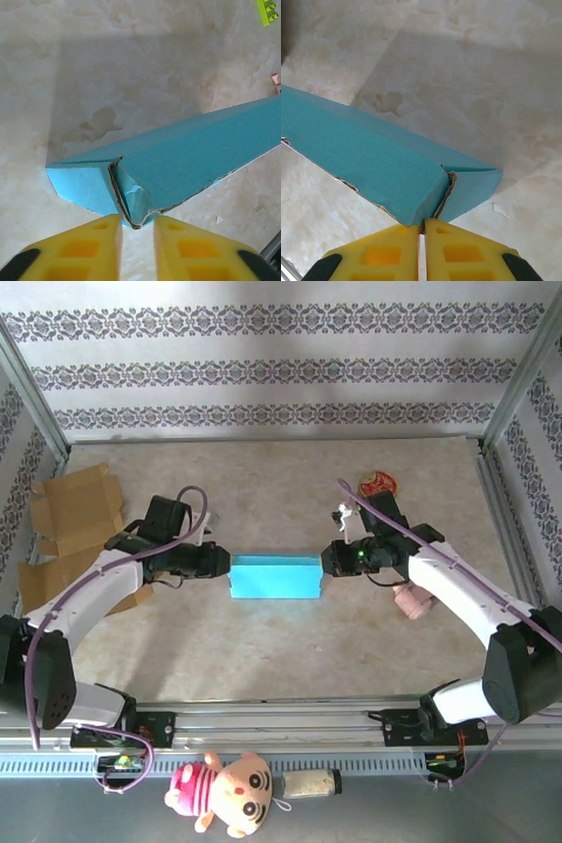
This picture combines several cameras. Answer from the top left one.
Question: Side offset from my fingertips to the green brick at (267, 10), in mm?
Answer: right 213

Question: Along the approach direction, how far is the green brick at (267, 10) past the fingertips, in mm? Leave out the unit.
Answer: 364

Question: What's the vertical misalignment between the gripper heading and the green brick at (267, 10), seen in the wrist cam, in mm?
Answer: up 102

